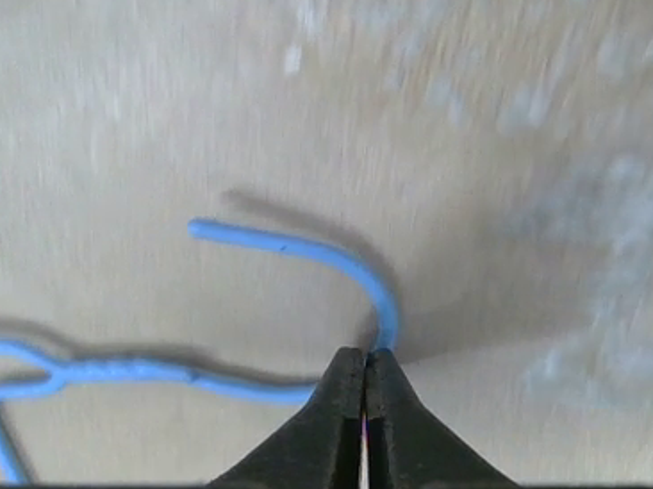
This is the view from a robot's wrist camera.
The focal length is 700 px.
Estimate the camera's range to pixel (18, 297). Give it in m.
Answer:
~0.161 m
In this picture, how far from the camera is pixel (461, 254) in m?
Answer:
~0.140 m
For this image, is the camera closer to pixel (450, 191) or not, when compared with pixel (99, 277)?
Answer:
Yes
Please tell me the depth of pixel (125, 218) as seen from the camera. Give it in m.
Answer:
~0.148 m
